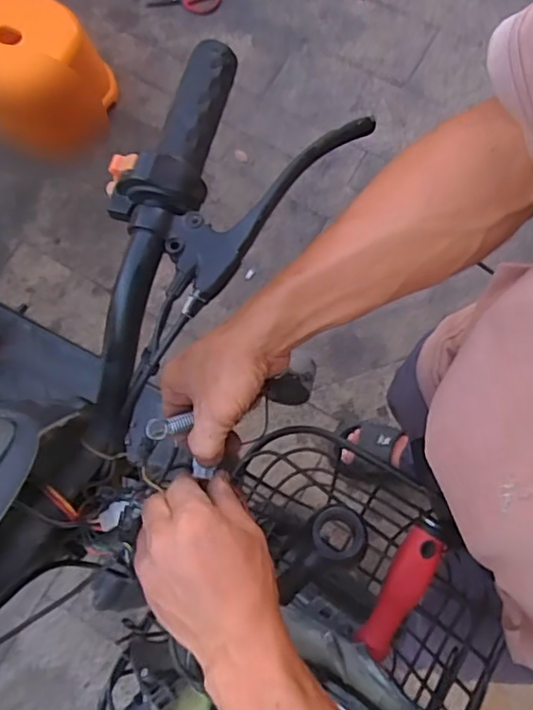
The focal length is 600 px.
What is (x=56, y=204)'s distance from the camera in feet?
4.33

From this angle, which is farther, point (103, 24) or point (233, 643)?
point (103, 24)

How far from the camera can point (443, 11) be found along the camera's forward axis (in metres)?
1.41

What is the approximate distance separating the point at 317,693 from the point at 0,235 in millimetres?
1218

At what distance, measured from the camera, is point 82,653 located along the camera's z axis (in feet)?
3.90

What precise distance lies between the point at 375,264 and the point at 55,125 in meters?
1.16

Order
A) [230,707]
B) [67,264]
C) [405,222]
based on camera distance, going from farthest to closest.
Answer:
1. [67,264]
2. [405,222]
3. [230,707]

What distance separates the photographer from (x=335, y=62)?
4.530ft

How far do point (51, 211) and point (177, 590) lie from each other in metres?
1.15

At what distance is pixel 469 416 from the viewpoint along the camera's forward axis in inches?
15.93

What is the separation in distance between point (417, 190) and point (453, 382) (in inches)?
5.47

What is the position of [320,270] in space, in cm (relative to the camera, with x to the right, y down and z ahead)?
(3.6, -5.7, 38.7)

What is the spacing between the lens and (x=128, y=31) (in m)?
1.34

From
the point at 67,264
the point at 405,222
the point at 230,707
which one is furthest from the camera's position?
the point at 67,264

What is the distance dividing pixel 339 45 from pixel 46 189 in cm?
76.1

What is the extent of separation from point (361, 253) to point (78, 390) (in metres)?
0.69

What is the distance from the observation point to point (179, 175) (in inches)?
14.29

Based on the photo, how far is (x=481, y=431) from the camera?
0.39 metres

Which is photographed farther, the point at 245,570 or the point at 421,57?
the point at 421,57

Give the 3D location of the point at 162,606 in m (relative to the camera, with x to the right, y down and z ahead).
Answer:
(-0.062, 0.149, 0.369)

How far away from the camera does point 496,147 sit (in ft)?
1.10

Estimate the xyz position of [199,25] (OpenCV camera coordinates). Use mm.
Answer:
(-154, -769, 1342)

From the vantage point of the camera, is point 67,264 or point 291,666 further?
point 67,264
